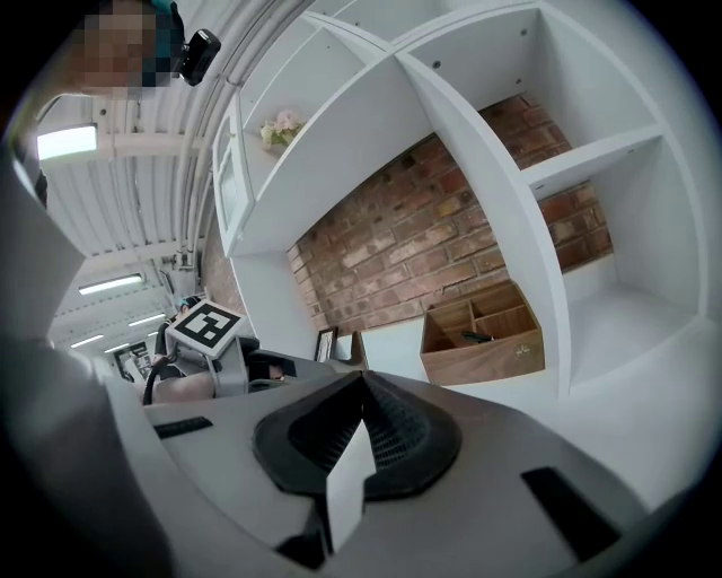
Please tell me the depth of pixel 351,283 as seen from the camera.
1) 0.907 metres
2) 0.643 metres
2
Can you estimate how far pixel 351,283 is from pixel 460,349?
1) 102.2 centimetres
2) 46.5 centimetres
2
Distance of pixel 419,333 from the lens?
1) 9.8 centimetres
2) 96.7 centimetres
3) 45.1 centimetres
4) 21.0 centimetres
3
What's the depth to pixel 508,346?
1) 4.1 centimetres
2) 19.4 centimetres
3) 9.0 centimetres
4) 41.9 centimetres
2
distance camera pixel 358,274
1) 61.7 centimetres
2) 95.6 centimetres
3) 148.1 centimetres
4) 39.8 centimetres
1
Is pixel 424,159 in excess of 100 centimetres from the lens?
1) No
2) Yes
1
